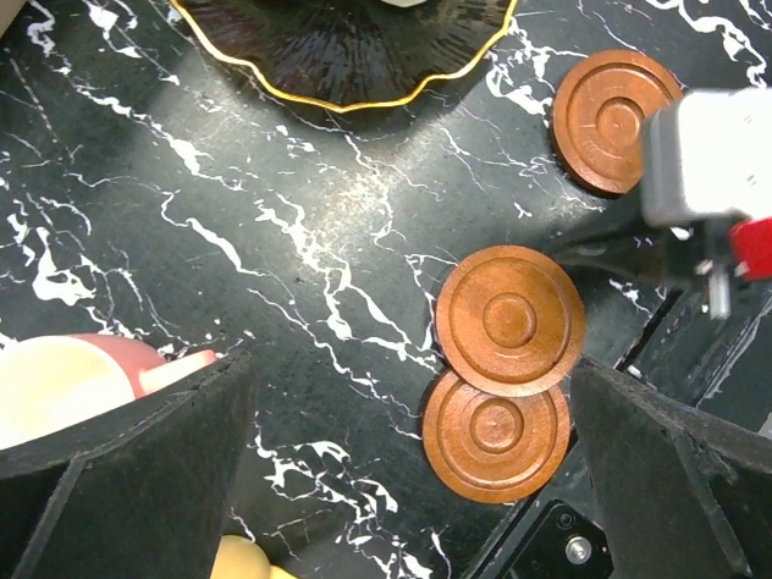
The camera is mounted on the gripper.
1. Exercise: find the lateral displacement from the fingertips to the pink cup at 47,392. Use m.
0.197 m to the left
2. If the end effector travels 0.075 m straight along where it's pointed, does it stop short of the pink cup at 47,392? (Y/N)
N
